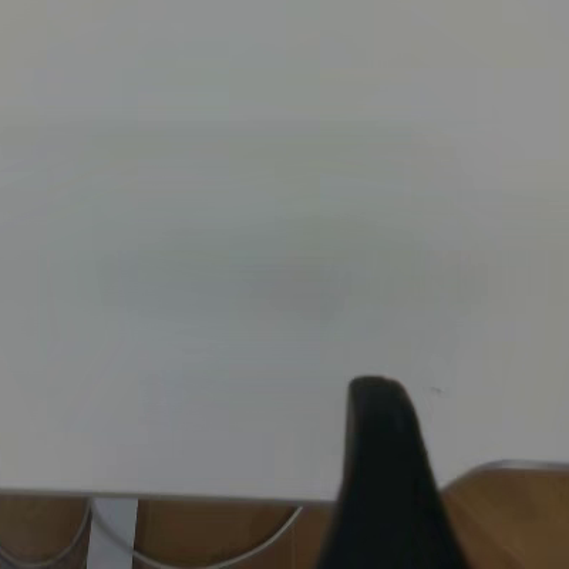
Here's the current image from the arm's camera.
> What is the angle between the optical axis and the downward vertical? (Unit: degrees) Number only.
23
